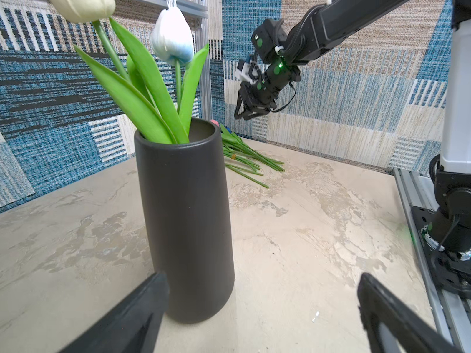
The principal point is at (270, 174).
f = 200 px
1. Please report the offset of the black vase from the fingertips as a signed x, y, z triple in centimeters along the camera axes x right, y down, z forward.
(-6.1, -4.4, 6.2)
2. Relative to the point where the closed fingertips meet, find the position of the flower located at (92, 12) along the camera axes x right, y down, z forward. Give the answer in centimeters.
(-10.9, -14.7, 3.5)
